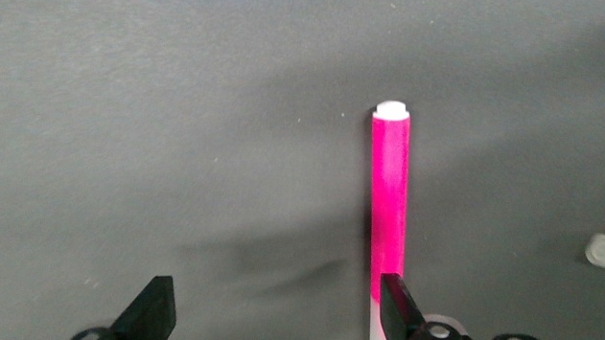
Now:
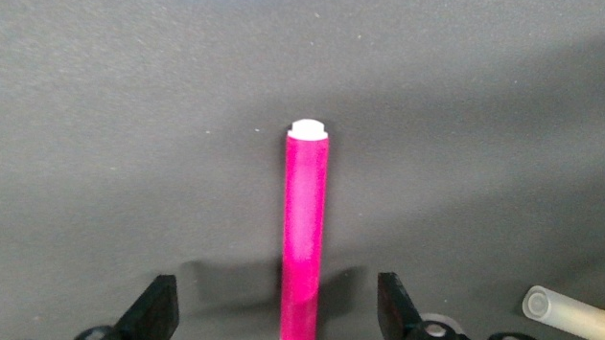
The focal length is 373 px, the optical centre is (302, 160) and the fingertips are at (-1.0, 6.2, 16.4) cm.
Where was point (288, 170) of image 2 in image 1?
[375, 148]
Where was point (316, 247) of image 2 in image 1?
[401, 212]
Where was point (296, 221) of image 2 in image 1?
[384, 192]
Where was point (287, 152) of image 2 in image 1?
[373, 132]
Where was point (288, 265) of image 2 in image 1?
[376, 229]
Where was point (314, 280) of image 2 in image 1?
[401, 244]
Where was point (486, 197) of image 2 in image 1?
[550, 158]
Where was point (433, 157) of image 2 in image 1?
[501, 126]
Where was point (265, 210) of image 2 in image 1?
[351, 186]
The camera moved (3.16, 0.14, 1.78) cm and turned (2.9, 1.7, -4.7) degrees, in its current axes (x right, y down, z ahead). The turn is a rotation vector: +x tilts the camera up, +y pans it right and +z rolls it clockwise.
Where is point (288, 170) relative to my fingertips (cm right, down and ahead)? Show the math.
Same point in image 1: (375, 148)
Lens distortion: small
Corrected for the turn = (375, 148) rotated by (-2.9, -1.7, 4.7) degrees = (364, 172)
Shift in x = 364 − 288 = 76 px
Pixels from centre = 364 − 302 = 62 px
Depth = (focal length × move right − pixels from centre × move ahead) ÷ shift = (373 × 3.16 − 62 × 1.78) ÷ 76 = (1178.68 − 110.36) ÷ 76 = 1068.32 ÷ 76 = 14.1 cm
Right of the camera = (x − centre x) × depth ÷ focal length = (288 − 302) × 14.1 ÷ 373 = -0.5 cm
Down from the camera = (y − centre y) × depth ÷ focal length = (170 − 160) × 14.1 ÷ 373 = 0.4 cm
Offset = (right, down, depth) − fingertips = (-0.5, 0.4, 14.1) − (-1.0, 6.2, 16.4) = (0.5, -5.8, -2.3) cm
Would closing now pinch that exact spot? no
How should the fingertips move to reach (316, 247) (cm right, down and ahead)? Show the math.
Same point in image 1: (401, 212)
Lens distortion: small
Corrected for the turn = (401, 212) rotated by (-2.9, -1.7, 4.7) degrees = (385, 238)
Shift in x = 385 − 316 = 69 px
Pixels from centre = 385 − 302 = 83 px
Depth = (focal length × move right − pixels from centre × move ahead) ÷ shift = (373 × 3.16 − 83 × 1.78) ÷ 69 = (1178.68 − 147.74) ÷ 69 = 1030.94 ÷ 69 = 14.9 cm
Right of the camera = (x − centre x) × depth ÷ focal length = (316 − 302) × 14.9 ÷ 373 = 0.6 cm
Down from the camera = (y − centre y) × depth ÷ focal length = (247 − 160) × 14.9 ÷ 373 = 3.5 cm
Offset = (right, down, depth) − fingertips = (0.6, 3.5, 14.9) − (-1.0, 6.2, 16.4) = (1.6, -2.7, -1.5) cm
Would closing now pinch that exact spot? no
